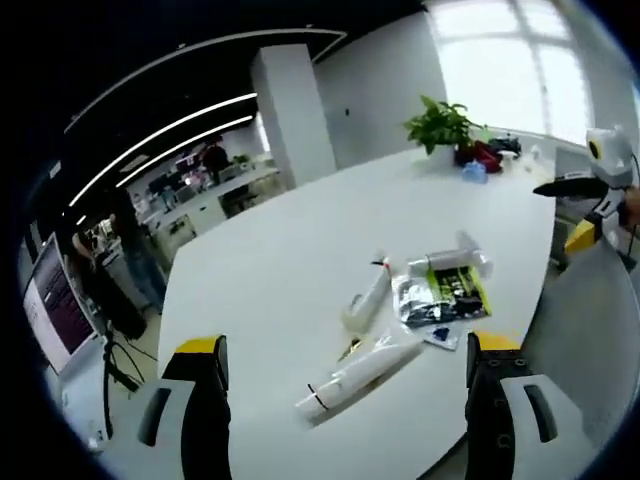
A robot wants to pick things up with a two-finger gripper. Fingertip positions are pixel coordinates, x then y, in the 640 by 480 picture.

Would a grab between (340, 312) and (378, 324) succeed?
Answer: No

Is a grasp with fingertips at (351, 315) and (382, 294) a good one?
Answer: No

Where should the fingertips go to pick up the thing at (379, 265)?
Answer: [[352, 288], [396, 293]]

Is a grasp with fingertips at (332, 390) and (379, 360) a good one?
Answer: No

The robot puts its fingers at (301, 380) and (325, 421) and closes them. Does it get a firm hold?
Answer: No

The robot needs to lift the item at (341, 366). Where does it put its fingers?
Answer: [[345, 353], [376, 388]]

